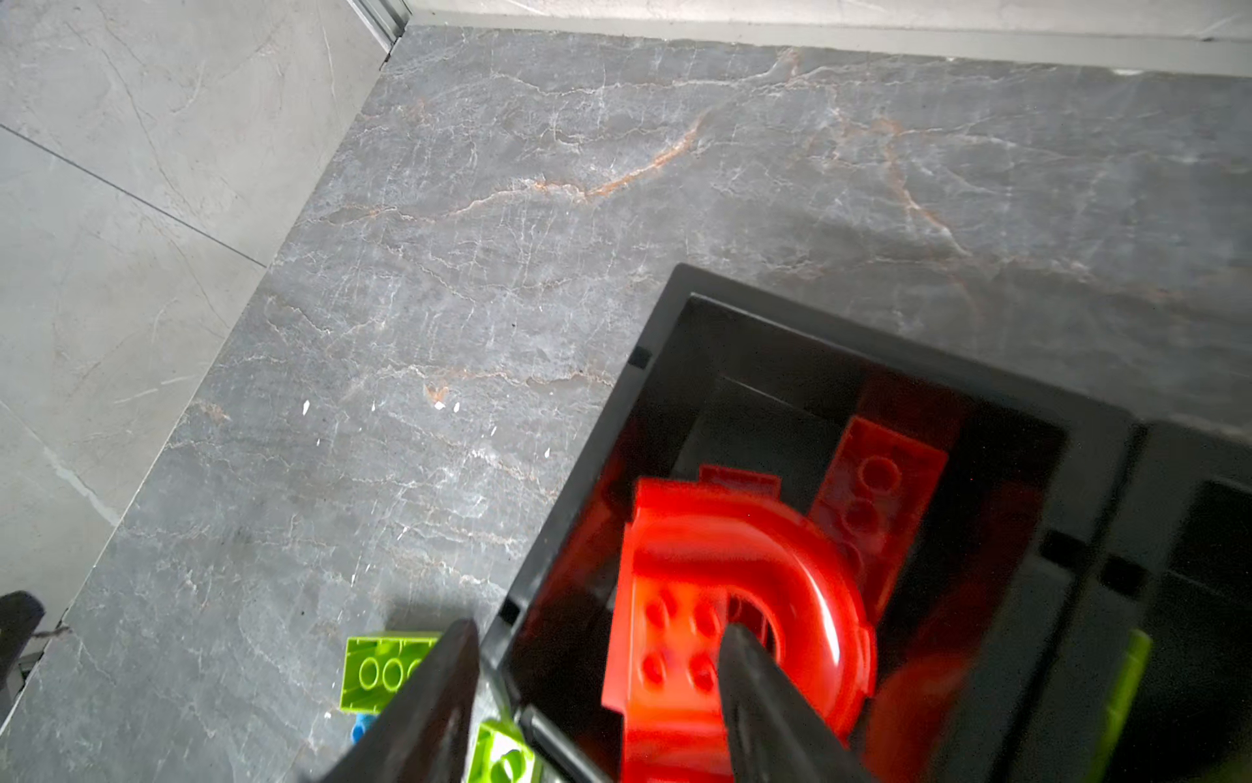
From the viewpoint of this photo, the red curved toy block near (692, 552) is 14.3 cm away.
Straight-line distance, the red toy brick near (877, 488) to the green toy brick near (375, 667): 25.1 cm.
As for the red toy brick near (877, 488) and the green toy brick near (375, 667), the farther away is the green toy brick.
